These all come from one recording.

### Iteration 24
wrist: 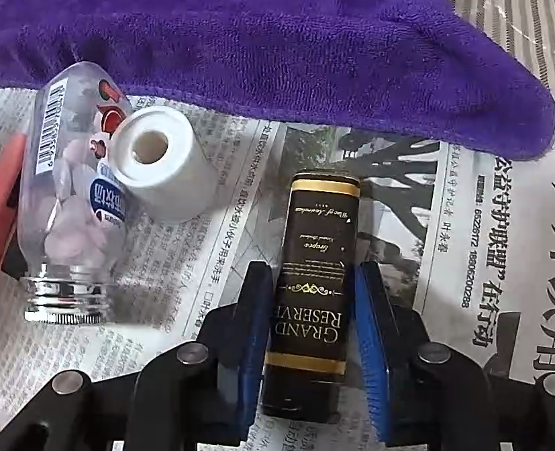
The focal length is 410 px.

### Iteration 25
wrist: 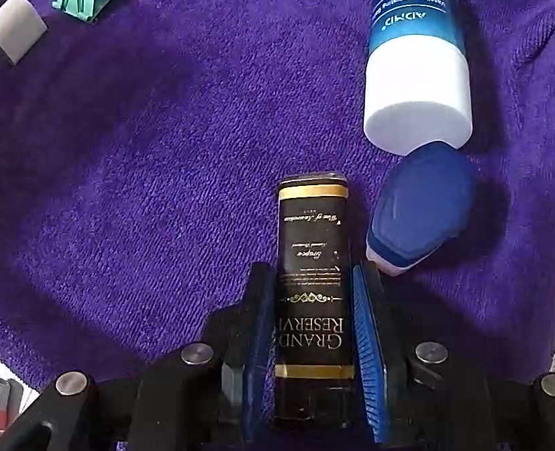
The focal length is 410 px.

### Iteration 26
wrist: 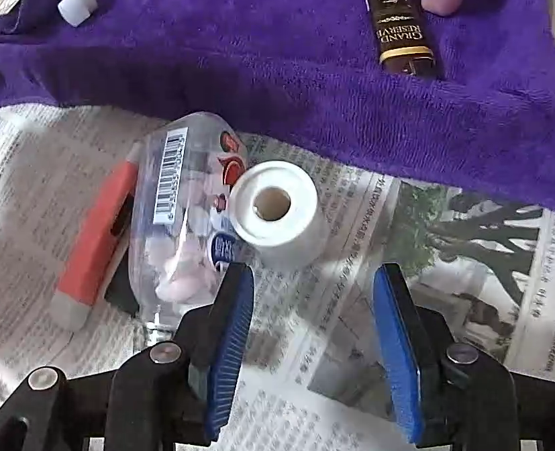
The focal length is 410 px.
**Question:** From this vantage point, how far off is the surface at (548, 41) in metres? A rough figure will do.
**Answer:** 0.12 meters.

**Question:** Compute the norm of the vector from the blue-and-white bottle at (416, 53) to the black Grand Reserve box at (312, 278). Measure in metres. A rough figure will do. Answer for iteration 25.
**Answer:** 0.07 meters.

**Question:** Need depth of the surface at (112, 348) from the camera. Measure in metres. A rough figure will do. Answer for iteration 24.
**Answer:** 0.13 meters.

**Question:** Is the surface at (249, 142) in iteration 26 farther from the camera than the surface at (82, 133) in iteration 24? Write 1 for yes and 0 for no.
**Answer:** 1

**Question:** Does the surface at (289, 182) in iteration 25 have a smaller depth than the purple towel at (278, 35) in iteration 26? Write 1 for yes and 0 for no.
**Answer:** 1

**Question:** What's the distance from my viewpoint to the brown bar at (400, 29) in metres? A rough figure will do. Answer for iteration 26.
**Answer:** 0.16 meters.

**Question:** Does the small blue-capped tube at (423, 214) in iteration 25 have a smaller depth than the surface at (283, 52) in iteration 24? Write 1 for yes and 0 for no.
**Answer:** 1

